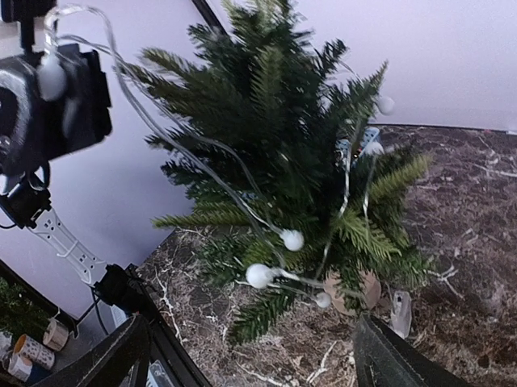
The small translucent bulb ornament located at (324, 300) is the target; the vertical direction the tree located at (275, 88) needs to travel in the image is down.
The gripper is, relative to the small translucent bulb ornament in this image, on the left.
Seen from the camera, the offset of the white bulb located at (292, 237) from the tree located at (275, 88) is 1.2 centimeters right, 10.7 centimeters down and 1.4 centimeters forward.
